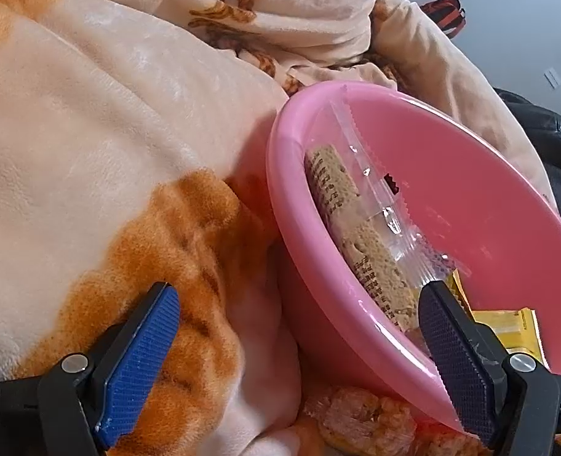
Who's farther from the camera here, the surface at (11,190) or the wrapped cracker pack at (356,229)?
The wrapped cracker pack at (356,229)
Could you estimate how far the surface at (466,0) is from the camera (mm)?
1964 mm
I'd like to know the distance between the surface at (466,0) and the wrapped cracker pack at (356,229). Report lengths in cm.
262.1 cm
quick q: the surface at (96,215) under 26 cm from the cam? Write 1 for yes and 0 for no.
1
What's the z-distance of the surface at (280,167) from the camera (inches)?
7.6 in
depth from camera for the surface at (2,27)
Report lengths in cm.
8.5 cm
